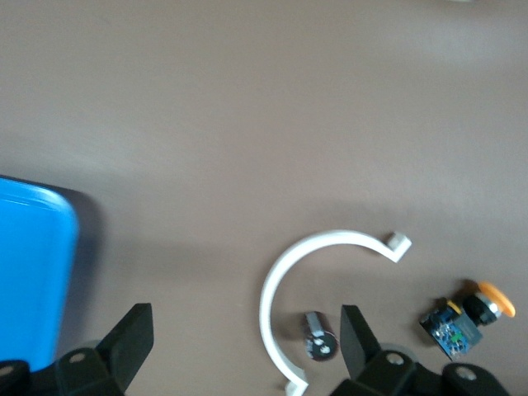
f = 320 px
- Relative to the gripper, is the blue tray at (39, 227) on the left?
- yes
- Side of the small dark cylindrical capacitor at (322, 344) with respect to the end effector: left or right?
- right
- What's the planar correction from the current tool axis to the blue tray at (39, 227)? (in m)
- left: 0.221 m; up: 0.022 m
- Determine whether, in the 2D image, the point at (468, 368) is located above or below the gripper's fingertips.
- below
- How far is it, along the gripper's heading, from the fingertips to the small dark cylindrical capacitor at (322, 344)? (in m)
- 0.112 m
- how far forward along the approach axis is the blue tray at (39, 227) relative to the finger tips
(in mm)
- 160 mm
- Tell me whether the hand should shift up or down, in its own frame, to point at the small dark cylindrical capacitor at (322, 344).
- down
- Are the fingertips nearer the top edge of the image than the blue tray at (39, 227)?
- no
